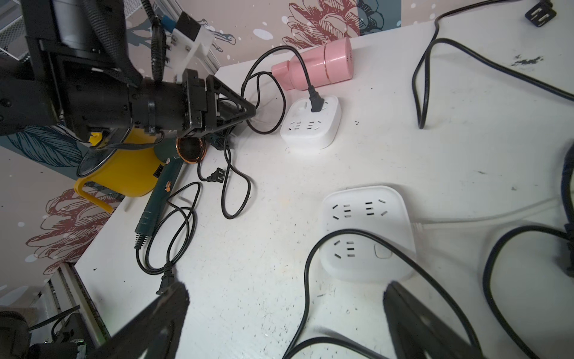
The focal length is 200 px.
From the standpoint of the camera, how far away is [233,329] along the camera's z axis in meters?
0.261

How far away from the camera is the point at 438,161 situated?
10.00 inches

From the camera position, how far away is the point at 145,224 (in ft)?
1.350

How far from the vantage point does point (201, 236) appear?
0.368 m

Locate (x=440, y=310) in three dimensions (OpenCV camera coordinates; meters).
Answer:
(0.145, 0.116, 0.188)

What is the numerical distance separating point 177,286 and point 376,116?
34.1cm

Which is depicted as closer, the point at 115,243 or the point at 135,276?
the point at 135,276

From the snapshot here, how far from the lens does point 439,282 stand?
19.8 cm

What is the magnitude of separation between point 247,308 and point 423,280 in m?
0.211

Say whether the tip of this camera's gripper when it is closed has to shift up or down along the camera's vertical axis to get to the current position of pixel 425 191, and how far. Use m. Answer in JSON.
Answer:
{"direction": "up", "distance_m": 0.035}

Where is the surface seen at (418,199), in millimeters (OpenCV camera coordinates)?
(160, 25, 242)

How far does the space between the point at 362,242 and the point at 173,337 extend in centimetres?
18.6

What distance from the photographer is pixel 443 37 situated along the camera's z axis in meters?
0.352

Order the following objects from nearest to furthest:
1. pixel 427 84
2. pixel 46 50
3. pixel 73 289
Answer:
pixel 46 50 → pixel 427 84 → pixel 73 289

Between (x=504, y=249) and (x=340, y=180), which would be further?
(x=340, y=180)

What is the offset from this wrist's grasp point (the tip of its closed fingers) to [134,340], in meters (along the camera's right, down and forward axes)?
(-0.049, -0.002, -0.031)

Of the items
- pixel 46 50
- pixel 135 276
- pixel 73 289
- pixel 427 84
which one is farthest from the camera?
pixel 73 289

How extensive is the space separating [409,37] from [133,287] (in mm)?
688

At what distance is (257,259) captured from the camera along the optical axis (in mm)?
295

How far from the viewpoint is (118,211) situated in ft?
1.788

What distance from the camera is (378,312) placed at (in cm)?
20.7

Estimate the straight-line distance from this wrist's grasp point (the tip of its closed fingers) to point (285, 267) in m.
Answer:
0.187

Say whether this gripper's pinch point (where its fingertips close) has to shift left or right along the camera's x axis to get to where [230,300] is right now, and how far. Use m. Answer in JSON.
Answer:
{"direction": "left", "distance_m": 0.078}

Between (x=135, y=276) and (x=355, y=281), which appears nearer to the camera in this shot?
(x=355, y=281)

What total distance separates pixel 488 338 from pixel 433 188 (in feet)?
0.445

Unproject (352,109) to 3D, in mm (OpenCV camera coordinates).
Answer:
(120, -113, 361)

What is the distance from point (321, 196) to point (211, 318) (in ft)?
0.728
